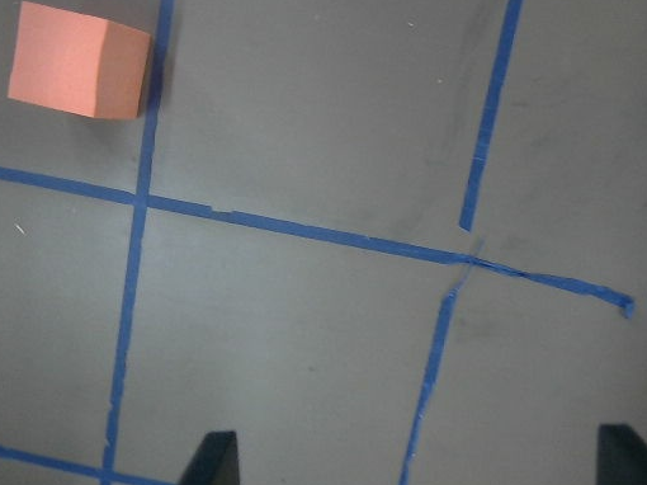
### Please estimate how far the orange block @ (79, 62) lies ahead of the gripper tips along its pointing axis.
8.9 inches

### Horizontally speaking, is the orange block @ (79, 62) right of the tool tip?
no

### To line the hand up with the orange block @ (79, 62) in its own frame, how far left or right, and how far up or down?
7.8 inches left, 5.5 inches up

